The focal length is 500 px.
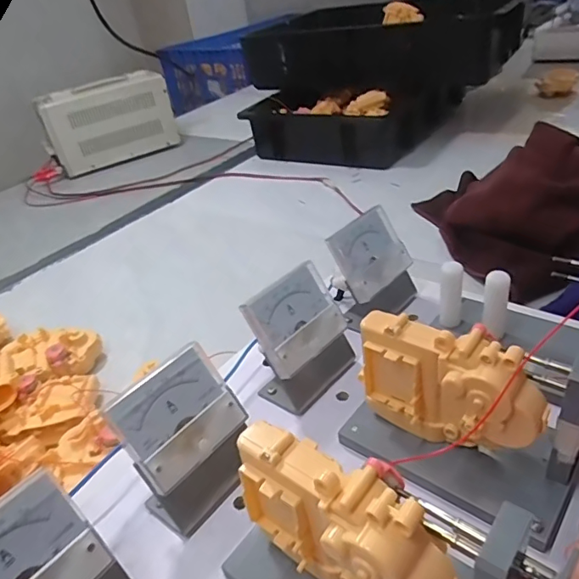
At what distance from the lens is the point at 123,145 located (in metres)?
1.076

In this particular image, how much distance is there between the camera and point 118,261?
0.707m

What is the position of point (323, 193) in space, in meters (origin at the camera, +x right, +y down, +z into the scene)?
(0.054, -0.155, 0.800)

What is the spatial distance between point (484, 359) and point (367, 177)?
24.90 inches

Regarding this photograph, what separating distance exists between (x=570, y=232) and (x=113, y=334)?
0.519m

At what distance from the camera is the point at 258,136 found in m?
0.963

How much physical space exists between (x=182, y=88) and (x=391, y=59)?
51.13 inches

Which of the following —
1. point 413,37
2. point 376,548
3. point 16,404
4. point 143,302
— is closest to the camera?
point 376,548

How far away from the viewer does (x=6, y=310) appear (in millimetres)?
637

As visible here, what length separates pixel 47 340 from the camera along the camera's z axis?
0.521 metres

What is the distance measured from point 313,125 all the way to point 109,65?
6.351ft

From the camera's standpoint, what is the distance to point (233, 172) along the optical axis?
92.2 centimetres

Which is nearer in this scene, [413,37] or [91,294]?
[91,294]

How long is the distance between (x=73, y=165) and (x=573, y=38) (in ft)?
4.109

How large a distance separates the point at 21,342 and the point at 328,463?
0.430m

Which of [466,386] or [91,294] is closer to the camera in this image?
[466,386]

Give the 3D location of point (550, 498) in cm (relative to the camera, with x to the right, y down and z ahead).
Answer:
(13.2, 10.6, 25.3)

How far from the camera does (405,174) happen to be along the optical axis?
2.687ft

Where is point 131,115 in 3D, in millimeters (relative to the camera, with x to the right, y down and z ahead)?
(-336, -368, 1058)

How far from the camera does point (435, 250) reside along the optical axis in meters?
0.607

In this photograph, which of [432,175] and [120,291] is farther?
[432,175]

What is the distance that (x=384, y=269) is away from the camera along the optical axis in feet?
1.279

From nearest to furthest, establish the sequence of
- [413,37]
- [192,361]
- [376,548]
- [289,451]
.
[376,548] → [289,451] → [192,361] → [413,37]
